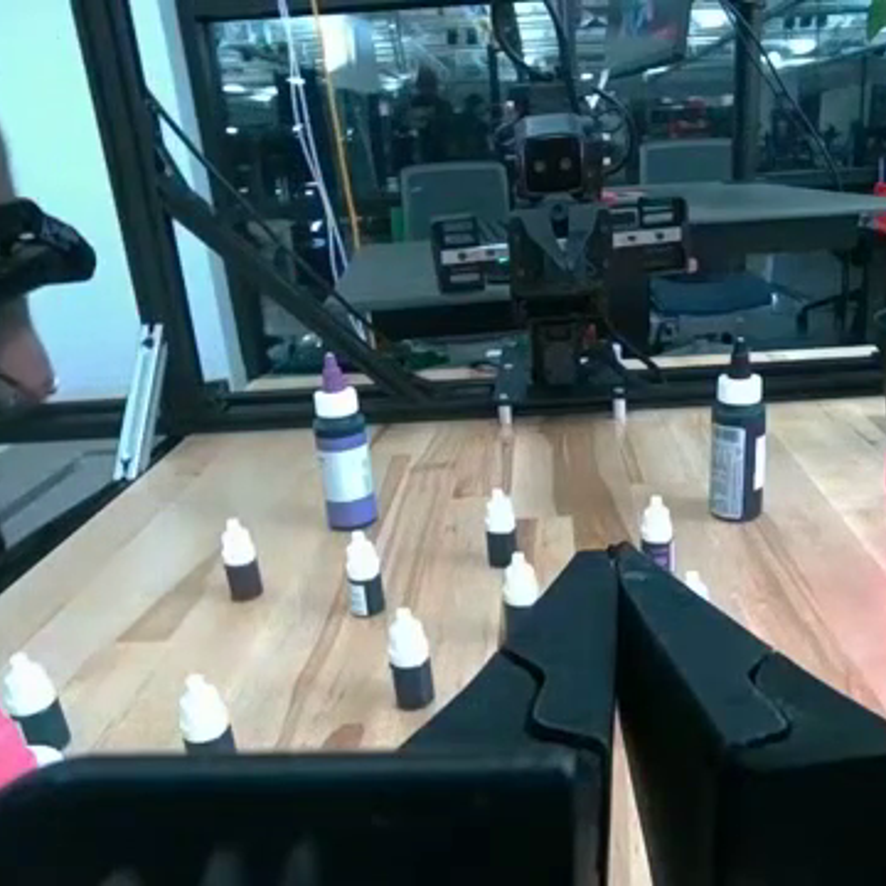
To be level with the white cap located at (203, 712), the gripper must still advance 167 mm.
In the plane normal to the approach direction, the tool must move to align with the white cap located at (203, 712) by 149 mm left and 159 mm down.
